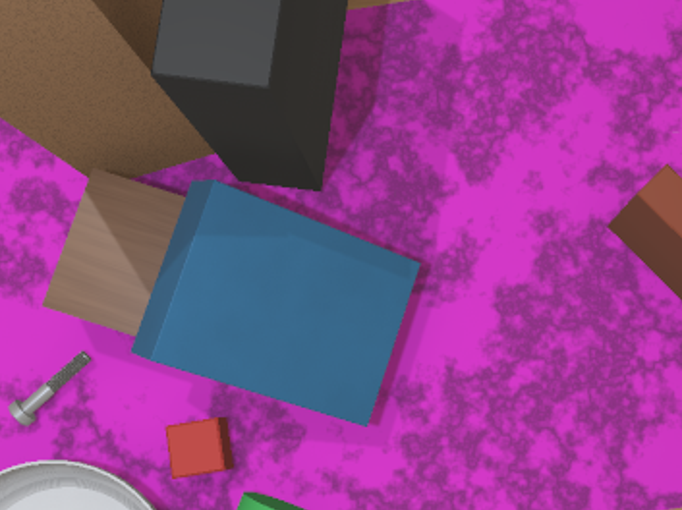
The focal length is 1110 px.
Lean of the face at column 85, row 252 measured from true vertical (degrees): 90
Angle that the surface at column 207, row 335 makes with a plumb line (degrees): 58
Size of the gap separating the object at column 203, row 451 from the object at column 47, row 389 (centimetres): 6
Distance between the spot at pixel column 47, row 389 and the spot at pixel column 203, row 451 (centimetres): 10
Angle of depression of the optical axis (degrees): 80
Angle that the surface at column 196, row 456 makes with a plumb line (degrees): 90
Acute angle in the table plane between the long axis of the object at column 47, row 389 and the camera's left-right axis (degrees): 42
